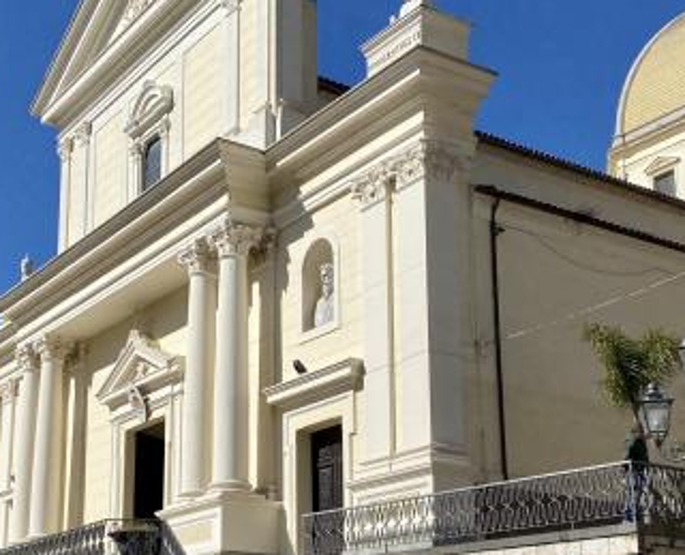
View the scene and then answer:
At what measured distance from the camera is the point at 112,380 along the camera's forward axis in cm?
2982

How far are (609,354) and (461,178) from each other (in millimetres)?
3932

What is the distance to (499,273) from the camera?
23.1m

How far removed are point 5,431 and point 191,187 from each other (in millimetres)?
13600

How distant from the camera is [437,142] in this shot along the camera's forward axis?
22372mm

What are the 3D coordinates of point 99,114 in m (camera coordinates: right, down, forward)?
(-6.46, -4.34, 34.04)

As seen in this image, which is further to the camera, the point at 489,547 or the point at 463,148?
the point at 463,148

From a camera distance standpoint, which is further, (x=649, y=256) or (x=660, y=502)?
(x=649, y=256)

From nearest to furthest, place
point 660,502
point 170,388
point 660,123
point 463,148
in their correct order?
point 660,502
point 463,148
point 170,388
point 660,123

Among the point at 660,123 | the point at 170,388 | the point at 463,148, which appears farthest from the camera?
the point at 660,123

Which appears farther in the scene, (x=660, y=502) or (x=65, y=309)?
(x=65, y=309)

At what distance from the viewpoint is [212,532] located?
23174 mm

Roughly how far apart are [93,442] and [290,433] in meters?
8.96

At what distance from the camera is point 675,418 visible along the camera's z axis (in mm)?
25470

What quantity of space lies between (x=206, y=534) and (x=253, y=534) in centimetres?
89

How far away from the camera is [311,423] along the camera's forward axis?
23554 mm

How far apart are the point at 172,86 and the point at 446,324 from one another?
12056 mm

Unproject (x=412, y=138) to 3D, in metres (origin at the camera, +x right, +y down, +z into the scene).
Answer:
(1.18, -2.39, 22.43)

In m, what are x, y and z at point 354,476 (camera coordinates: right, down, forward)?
(0.20, 3.37, 21.78)

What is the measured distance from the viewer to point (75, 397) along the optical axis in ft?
105

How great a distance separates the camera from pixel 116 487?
96.0ft

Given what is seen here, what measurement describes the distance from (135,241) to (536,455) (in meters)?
10.4

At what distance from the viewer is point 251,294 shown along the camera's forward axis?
2565 centimetres
